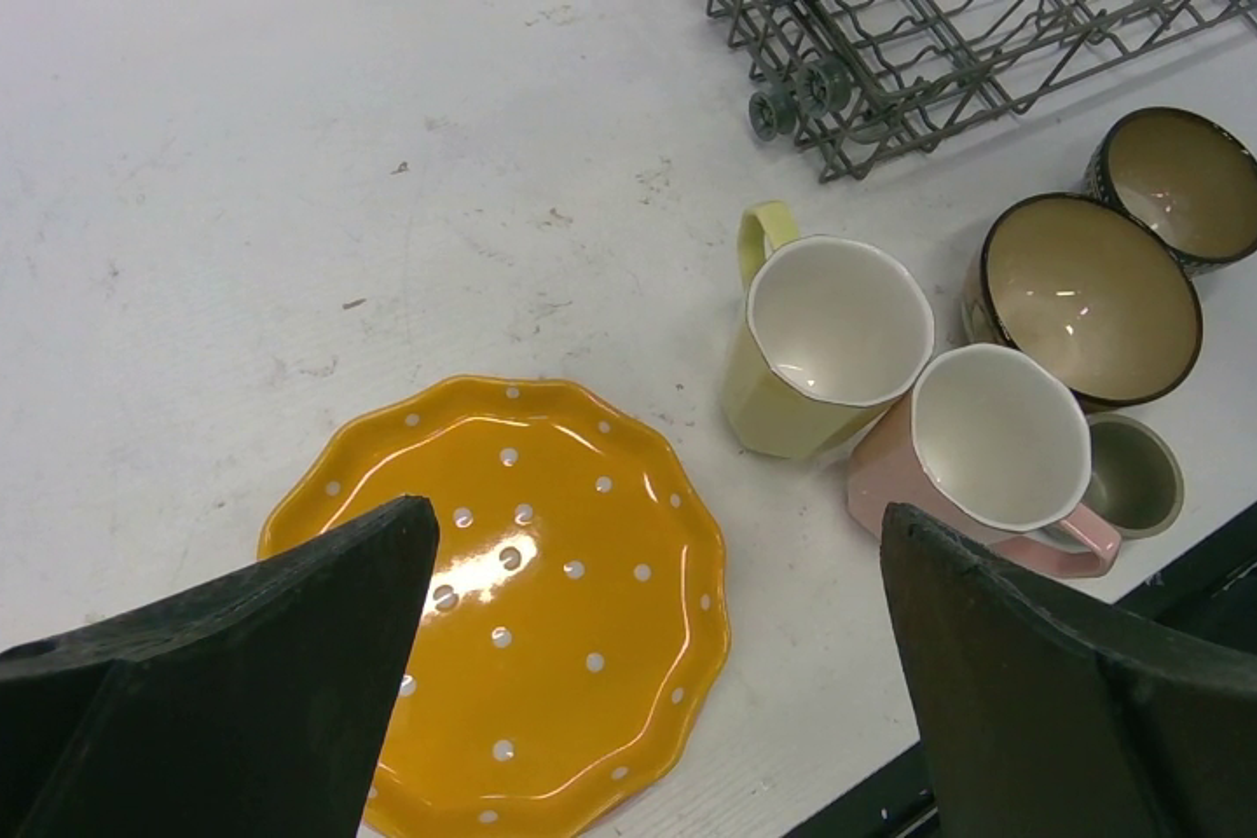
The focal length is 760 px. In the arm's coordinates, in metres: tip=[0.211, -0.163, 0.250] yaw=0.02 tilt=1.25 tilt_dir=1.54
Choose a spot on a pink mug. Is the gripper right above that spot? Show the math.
Pink mug: pixel (976, 453)
Where the gripper would land: (599, 621)
Error right in the picture ~ 0.169 m
Error up in the picture ~ 0.077 m
Picture right, in the arm's axes = (cos(yaw), sin(yaw)) = (cos(0.02), sin(0.02)) = (1.000, 0.020)
Picture up, in the arm's axes = (-sin(yaw), cos(yaw)) = (-0.020, 1.000)
Move = error right * picture right + error up * picture up = 0.169 * (1.000, 0.020) + 0.077 * (-0.020, 1.000) = (0.167, 0.080) m
New position = tip + move = (0.211, -0.163) + (0.167, 0.080) = (0.378, -0.083) m
Distance to move = sqrt(0.167**2 + 0.080**2) = 0.185 m
Lined up (within 0.02 m)? 0.185 >= 0.02, so no
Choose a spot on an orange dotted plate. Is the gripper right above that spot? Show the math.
Orange dotted plate: pixel (570, 645)
Where the gripper would land: (599, 621)
Error right in the picture ~ -0.012 m
Error up in the picture ~ -0.011 m
Picture right, in the arm's axes = (cos(yaw), sin(yaw)) = (cos(0.02), sin(0.02)) = (1.000, 0.020)
Picture up, in the arm's axes = (-sin(yaw), cos(yaw)) = (-0.020, 1.000)
Move = error right * picture right + error up * picture up = -0.012 * (1.000, 0.020) + (-0.011) * (-0.020, 1.000) = (-0.012, -0.011) m
New position = tip + move = (0.211, -0.163) + (-0.012, -0.011) = (0.199, -0.174) m
Distance to move = sqrt((-0.012)**2 + (-0.011)**2) = 0.016 m
Lined up (within 0.02 m)? 0.016 < 0.02, so yes
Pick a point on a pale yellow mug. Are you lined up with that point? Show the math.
Pale yellow mug: pixel (831, 348)
Where the gripper would land: (599, 621)
Error right in the picture ~ 0.098 m
Error up in the picture ~ 0.122 m
Picture right, in the arm's axes = (cos(yaw), sin(yaw)) = (cos(0.02), sin(0.02)) = (1.000, 0.020)
Picture up, in the arm's axes = (-sin(yaw), cos(yaw)) = (-0.020, 1.000)
Move = error right * picture right + error up * picture up = 0.098 * (1.000, 0.020) + 0.122 * (-0.020, 1.000) = (0.096, 0.124) m
New position = tip + move = (0.211, -0.163) + (0.096, 0.124) = (0.307, -0.039) m
Distance to move = sqrt(0.096**2 + 0.124**2) = 0.157 m
Lined up (within 0.02 m)? 0.157 >= 0.02, so no
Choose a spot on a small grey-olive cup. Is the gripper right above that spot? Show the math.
Small grey-olive cup: pixel (1135, 489)
Where the gripper would land: (599, 621)
Error right in the picture ~ 0.290 m
Error up in the picture ~ 0.079 m
Picture right, in the arm's axes = (cos(yaw), sin(yaw)) = (cos(0.02), sin(0.02)) = (1.000, 0.020)
Picture up, in the arm's axes = (-sin(yaw), cos(yaw)) = (-0.020, 1.000)
Move = error right * picture right + error up * picture up = 0.290 * (1.000, 0.020) + 0.079 * (-0.020, 1.000) = (0.288, 0.085) m
New position = tip + move = (0.211, -0.163) + (0.288, 0.085) = (0.499, -0.078) m
Distance to move = sqrt(0.288**2 + 0.085**2) = 0.300 m
Lined up (within 0.02 m)? 0.300 >= 0.02, so no
